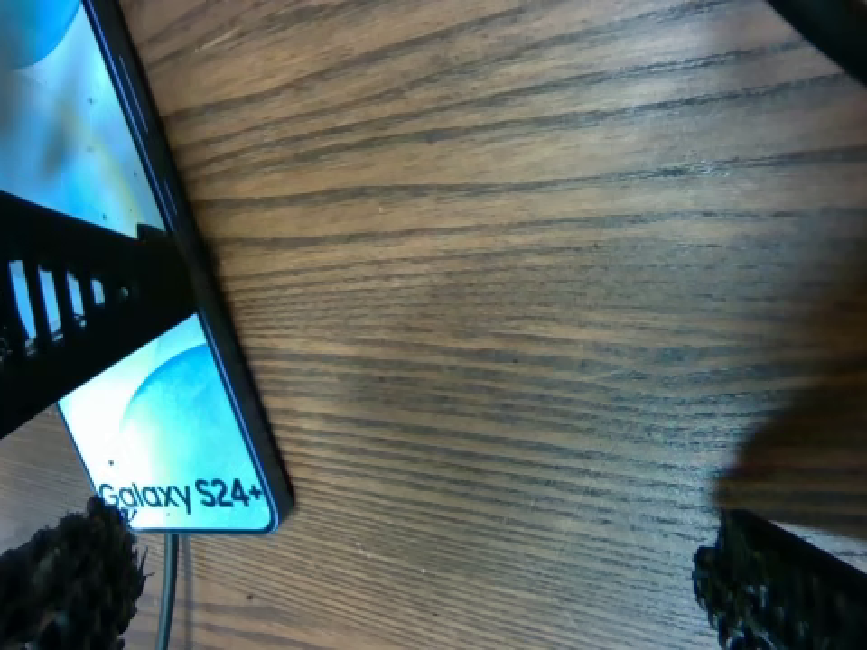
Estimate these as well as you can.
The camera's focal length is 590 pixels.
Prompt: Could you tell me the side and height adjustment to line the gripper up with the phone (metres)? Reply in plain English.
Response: Centering the claw on the phone means moving it 0.107 m to the left and 0.070 m up.

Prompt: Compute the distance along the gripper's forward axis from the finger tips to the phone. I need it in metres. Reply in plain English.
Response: Along the gripper's pointing direction, the phone lies ahead of the fingertips by 0.092 m.

